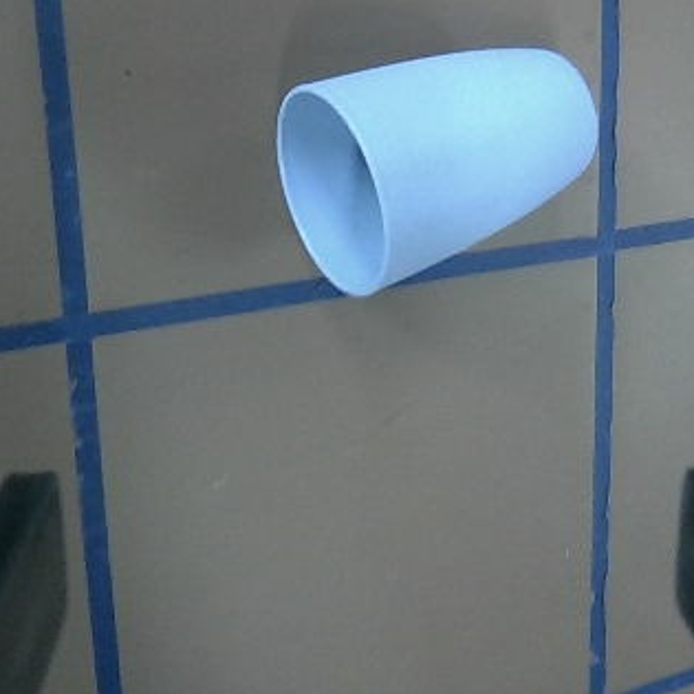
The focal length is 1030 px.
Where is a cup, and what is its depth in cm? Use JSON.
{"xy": [413, 157], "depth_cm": 34.8}
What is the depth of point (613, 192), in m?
0.468
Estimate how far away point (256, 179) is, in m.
0.407
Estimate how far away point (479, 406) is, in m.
0.464
